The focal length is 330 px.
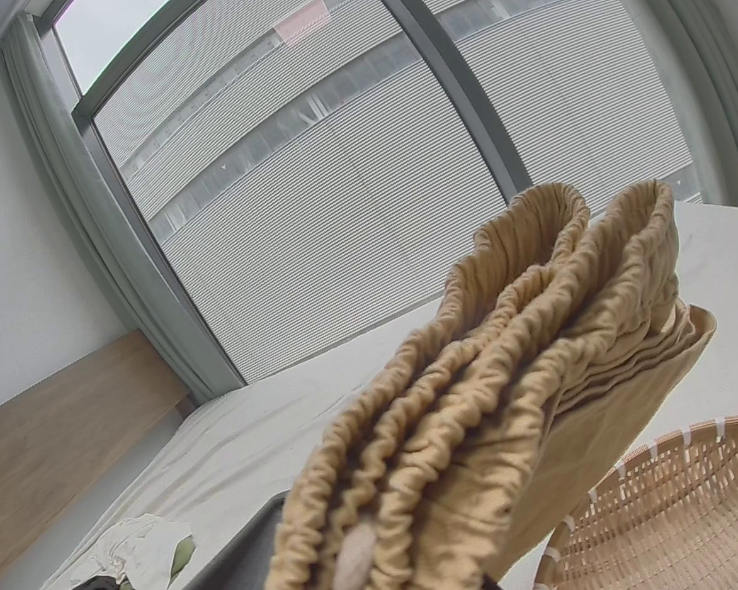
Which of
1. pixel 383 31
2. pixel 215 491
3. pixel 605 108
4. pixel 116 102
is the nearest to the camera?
pixel 215 491

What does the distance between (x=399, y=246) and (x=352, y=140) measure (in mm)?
430

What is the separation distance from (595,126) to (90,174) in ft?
6.472

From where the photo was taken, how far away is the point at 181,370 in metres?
1.310

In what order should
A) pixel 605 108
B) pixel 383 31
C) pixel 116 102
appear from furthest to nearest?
pixel 116 102, pixel 383 31, pixel 605 108

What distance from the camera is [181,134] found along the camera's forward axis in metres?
1.199

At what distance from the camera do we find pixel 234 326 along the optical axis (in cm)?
138.2

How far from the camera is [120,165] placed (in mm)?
1264

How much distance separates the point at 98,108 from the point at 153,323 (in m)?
1.153

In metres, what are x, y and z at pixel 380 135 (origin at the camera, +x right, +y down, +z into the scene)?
(0.049, -0.584, 1.145)

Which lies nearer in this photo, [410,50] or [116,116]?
[410,50]

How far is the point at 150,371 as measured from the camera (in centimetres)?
122.0

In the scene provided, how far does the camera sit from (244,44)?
3.530 ft

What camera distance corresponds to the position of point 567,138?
0.966 metres

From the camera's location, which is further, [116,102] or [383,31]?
[116,102]

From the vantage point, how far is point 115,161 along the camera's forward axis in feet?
4.138

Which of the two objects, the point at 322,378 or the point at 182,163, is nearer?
the point at 322,378

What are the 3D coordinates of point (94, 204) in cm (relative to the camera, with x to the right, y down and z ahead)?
(-116.3, -41.6, 110.0)

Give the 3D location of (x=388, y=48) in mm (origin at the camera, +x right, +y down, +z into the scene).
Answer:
(88, -909, 1058)

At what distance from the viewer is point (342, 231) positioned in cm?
123.6

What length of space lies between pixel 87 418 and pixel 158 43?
1591mm

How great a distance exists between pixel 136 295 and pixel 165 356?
0.309m

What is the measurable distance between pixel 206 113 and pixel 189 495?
1.376 metres
